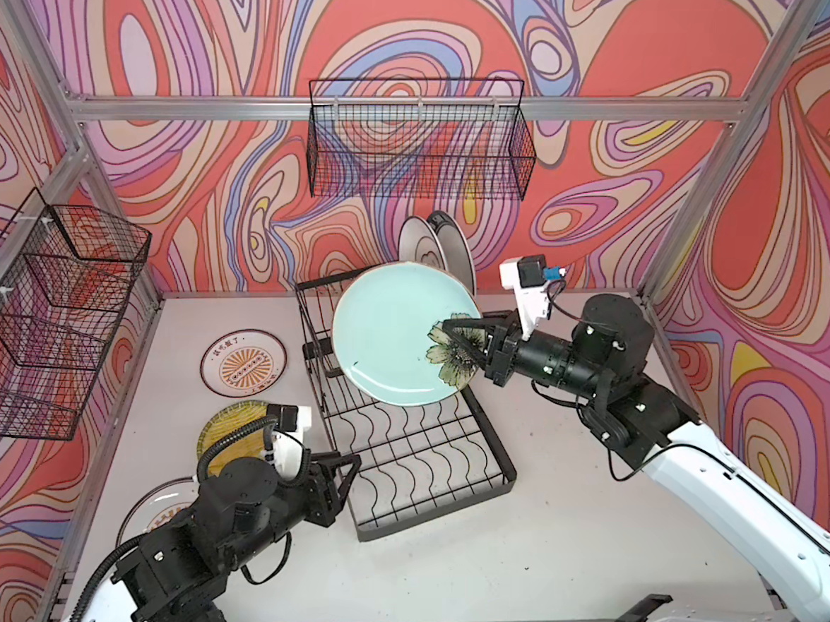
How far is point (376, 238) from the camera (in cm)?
116.6
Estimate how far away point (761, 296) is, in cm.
89.9
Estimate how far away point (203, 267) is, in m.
1.212
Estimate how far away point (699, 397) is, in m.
1.095
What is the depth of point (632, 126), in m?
0.965
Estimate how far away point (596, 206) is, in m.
1.104
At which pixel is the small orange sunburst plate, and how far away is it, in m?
(239, 363), 1.098 m
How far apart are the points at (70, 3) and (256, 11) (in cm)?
28.2
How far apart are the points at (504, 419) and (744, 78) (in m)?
0.722
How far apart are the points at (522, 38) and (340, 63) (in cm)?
30.5
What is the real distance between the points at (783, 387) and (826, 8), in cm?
57.9
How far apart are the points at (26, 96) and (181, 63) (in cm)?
25.0
